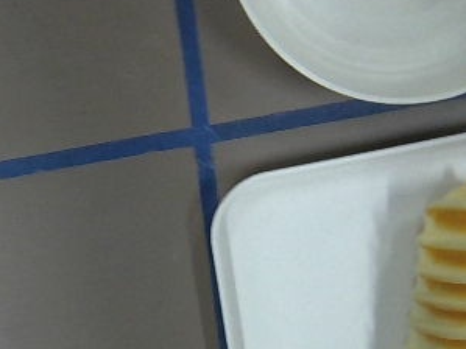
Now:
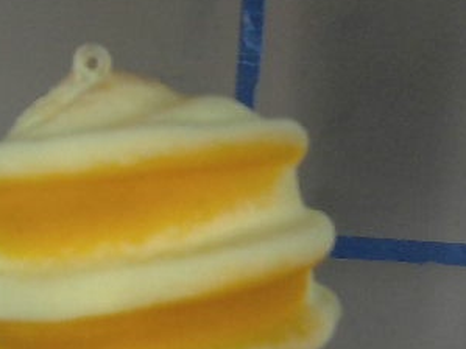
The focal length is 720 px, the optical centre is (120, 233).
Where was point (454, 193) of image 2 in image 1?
out of view
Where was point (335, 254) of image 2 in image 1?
out of view
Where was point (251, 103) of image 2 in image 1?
out of view
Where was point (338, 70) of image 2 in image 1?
out of view
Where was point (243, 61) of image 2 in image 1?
out of view
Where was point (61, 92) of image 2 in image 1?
out of view
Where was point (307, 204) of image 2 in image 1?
out of view
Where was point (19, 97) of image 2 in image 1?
out of view
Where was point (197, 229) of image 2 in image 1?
out of view
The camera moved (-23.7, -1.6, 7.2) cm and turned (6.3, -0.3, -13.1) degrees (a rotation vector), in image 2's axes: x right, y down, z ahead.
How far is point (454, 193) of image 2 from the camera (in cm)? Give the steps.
Match in image 1: out of view, so can't triangulate
Estimated depth ≈ 31.9 cm
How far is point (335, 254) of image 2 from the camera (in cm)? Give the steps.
Match in image 1: out of view, so can't triangulate
Estimated depth ≈ 32.2 cm
